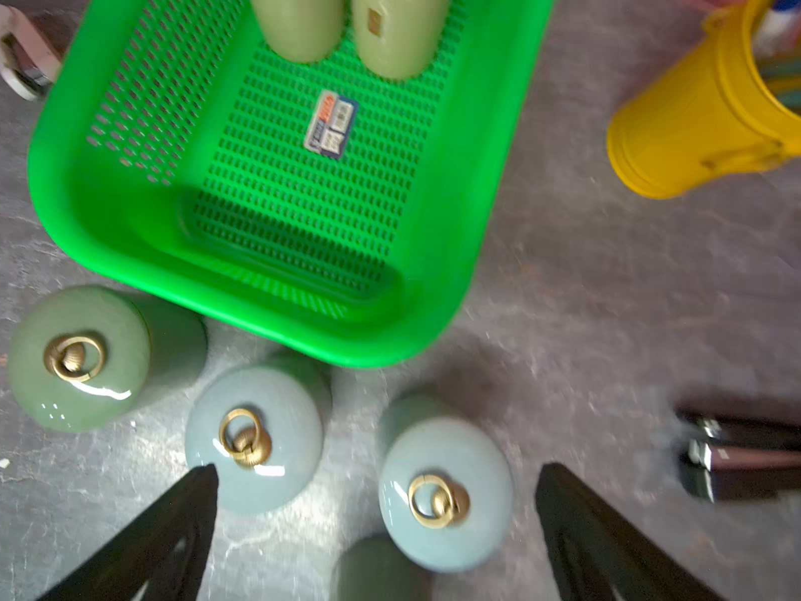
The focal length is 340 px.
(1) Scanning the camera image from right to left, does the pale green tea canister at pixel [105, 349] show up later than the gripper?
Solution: yes
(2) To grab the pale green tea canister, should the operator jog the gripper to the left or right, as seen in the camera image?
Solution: left
